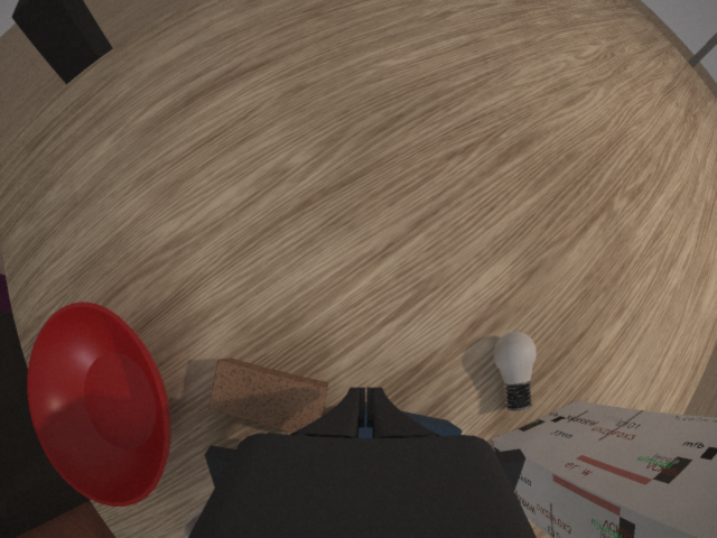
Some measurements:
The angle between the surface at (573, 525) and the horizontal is 90 degrees.
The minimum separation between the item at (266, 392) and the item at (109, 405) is 0.023 meters.
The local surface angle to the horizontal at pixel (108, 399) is 0 degrees.
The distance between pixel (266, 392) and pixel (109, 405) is 0.130 meters.
